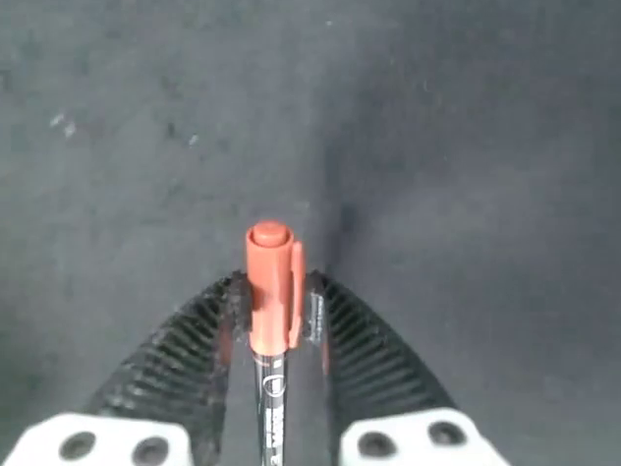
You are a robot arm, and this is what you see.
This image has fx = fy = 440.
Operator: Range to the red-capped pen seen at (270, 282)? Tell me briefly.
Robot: The range from the camera to the red-capped pen seen at (270, 282) is 4.9 in.
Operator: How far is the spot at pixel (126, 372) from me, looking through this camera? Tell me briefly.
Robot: The depth of the spot at pixel (126, 372) is 3.6 in.
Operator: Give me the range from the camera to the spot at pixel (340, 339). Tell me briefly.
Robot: The camera is separated from the spot at pixel (340, 339) by 4.1 in.
